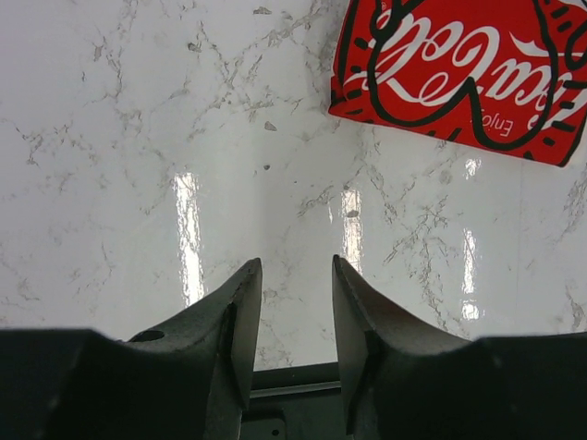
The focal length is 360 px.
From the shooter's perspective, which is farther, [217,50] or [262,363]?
[262,363]

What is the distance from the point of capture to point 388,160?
1.053ft

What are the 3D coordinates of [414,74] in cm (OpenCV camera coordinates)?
(9.5, -11.4, 28.2)

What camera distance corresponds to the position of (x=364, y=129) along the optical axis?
31.5 centimetres

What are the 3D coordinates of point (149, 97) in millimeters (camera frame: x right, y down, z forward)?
(-115, -98, 289)

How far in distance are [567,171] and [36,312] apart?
0.497 meters

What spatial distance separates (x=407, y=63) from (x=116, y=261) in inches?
11.18

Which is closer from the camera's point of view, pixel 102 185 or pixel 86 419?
pixel 86 419

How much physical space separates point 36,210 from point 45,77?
103 mm

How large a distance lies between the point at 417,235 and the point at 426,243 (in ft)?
0.041

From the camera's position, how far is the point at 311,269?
0.324 m

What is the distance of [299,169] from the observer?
0.311 metres

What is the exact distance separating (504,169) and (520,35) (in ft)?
0.374

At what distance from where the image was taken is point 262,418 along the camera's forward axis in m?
0.330

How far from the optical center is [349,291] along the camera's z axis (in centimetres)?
10.5

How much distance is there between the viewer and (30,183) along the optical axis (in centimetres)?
28.5

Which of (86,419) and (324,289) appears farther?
(324,289)

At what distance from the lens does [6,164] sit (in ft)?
0.921

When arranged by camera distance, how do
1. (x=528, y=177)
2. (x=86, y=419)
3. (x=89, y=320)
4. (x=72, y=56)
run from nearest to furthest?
(x=86, y=419), (x=72, y=56), (x=89, y=320), (x=528, y=177)

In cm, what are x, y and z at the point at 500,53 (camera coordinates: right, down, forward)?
(16.7, -13.5, 28.7)

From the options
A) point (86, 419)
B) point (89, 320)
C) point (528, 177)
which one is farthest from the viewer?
point (528, 177)

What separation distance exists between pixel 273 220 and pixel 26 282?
0.206 m

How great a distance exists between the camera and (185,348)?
6.3cm
